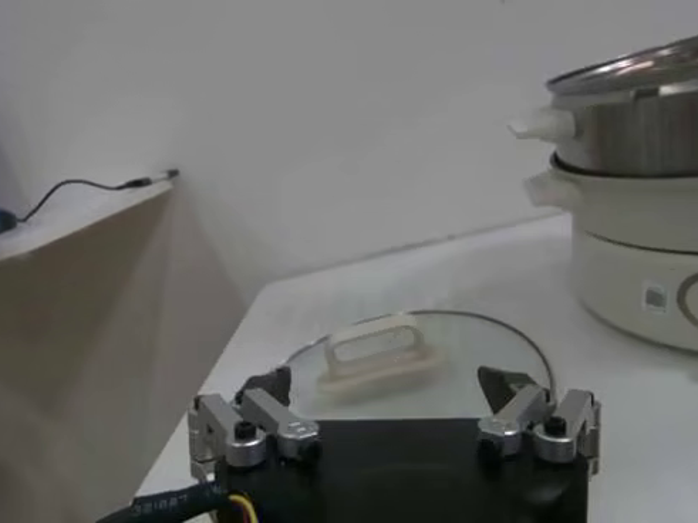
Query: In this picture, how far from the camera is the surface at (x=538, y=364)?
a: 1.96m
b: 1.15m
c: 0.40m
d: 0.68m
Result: c
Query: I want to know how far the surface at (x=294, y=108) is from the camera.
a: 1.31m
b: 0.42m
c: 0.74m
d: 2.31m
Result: c
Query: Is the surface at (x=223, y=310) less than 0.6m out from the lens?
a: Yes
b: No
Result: b
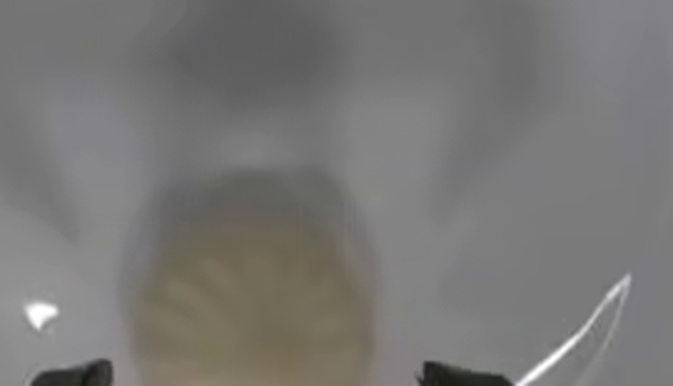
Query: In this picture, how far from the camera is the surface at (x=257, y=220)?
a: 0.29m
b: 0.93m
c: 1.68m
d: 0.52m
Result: a
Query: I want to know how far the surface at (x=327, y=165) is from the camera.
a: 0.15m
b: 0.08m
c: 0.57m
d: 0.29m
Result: d
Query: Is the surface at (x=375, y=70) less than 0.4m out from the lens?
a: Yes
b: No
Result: a
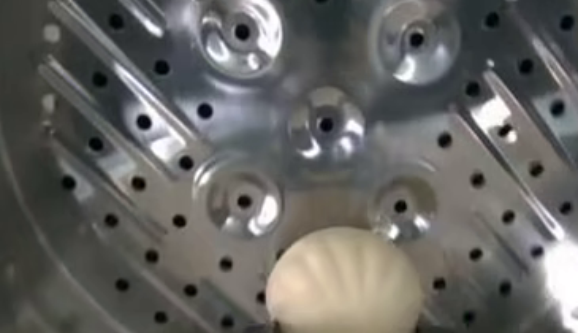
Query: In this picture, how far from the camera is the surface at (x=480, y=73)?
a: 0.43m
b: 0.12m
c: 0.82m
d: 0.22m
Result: d
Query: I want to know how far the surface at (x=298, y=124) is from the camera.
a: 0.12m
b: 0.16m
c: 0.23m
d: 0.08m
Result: c
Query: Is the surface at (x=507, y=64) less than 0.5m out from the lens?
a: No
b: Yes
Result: b
